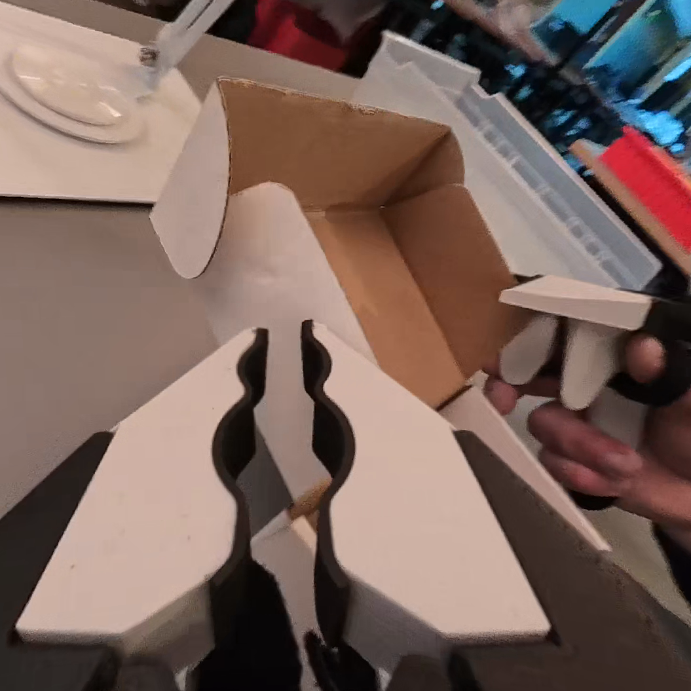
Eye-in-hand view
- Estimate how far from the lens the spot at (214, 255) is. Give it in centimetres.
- About 15cm.
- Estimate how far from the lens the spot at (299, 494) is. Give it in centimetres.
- About 16cm.
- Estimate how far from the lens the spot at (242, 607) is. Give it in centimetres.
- About 18cm.
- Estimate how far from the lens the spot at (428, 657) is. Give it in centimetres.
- About 6cm.
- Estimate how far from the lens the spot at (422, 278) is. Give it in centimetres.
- About 28cm.
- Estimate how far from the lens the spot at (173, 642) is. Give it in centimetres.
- About 6cm.
